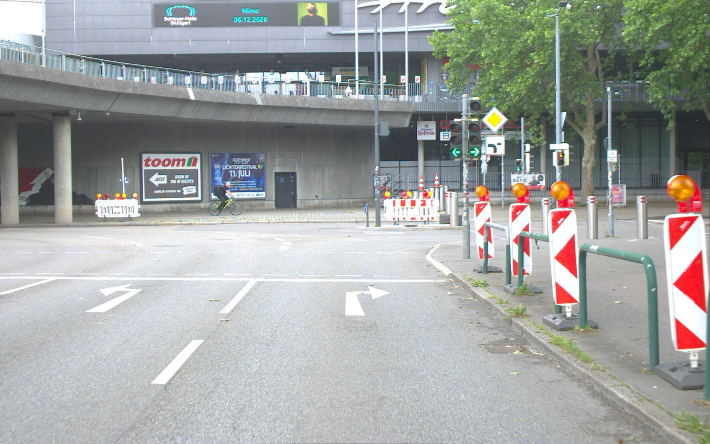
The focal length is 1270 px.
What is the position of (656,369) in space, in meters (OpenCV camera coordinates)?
(2.48, 1.23, 10.33)

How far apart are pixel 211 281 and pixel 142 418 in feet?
43.6

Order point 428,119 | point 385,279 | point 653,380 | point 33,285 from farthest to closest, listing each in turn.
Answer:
point 428,119 > point 385,279 > point 33,285 > point 653,380

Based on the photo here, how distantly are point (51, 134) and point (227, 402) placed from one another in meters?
61.0

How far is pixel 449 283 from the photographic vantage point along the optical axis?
21.9 meters

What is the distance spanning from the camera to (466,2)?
67.9 m

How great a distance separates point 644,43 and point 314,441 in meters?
58.7

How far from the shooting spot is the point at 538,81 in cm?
6373

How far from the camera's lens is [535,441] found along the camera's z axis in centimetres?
800

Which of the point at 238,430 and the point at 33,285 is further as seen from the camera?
the point at 33,285

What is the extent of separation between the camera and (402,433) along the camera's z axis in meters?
8.11

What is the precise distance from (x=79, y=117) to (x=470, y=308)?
148 feet

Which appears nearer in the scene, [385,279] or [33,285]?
[33,285]

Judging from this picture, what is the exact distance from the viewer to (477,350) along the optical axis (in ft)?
42.5

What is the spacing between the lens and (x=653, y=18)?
190 ft

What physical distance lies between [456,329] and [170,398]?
229 inches

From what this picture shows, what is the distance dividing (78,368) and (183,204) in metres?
59.5

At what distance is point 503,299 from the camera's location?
57.0 feet

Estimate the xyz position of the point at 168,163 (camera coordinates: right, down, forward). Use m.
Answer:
(-10.05, -2.92, 69.09)

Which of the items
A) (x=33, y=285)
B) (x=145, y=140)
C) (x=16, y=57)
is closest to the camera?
(x=33, y=285)

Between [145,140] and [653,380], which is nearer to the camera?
[653,380]

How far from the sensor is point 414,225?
47.9 meters

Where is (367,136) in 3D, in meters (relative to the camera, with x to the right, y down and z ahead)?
(0.89, -4.92, 77.31)
